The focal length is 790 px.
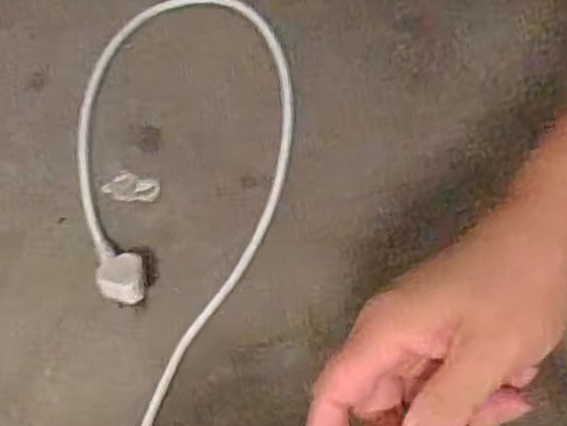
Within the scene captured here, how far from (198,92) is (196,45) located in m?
0.03

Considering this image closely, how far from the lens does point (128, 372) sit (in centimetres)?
51.7

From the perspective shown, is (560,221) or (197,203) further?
(197,203)

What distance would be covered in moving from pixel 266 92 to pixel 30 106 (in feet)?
0.56

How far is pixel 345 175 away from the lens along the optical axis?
1.919 feet

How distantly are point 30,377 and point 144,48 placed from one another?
0.802 ft

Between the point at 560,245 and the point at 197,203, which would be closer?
the point at 560,245

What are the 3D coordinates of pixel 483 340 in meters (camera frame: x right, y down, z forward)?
(0.077, 0.050, 0.321)

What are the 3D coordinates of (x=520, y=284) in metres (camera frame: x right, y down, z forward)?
(0.091, 0.029, 0.323)

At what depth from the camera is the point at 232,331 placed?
0.51 metres

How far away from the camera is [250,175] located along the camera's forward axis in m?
0.56

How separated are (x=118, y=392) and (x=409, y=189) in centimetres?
23.9

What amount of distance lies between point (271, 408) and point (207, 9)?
285 millimetres

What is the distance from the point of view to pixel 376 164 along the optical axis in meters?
0.59

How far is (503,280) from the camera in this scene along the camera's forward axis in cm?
32.2

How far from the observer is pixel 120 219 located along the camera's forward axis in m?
0.54

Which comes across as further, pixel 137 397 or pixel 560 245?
pixel 137 397

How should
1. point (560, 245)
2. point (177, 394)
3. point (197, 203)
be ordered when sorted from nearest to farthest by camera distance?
point (560, 245) → point (177, 394) → point (197, 203)

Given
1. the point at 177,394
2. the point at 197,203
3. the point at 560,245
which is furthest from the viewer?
the point at 197,203

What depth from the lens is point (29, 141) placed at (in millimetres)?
544

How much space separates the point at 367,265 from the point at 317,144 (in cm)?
10.0

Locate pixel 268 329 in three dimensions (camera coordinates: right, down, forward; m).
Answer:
(-0.010, 0.077, 0.516)

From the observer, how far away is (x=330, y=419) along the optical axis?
0.33 metres
